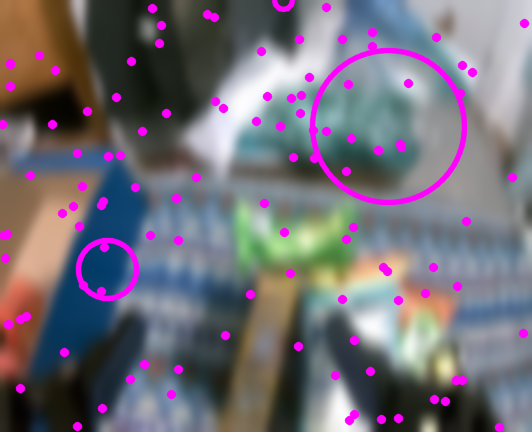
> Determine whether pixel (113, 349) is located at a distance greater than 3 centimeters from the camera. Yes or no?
yes
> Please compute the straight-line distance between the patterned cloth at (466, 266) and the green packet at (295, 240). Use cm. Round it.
27 centimeters
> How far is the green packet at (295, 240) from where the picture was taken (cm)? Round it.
27 centimeters
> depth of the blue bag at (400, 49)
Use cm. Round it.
32 centimeters
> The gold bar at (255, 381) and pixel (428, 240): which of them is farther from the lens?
pixel (428, 240)
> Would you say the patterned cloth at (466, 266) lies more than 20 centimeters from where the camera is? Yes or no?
yes
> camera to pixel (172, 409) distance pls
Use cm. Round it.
20 centimeters
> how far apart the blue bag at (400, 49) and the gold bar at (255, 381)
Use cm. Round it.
46 centimeters
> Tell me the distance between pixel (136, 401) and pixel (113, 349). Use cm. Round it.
20 centimeters
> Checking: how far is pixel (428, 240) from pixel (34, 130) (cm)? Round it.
116 centimeters
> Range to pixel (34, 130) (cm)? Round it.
68 centimeters
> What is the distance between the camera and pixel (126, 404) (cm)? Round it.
19 centimeters
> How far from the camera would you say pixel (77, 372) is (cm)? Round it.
6 centimeters
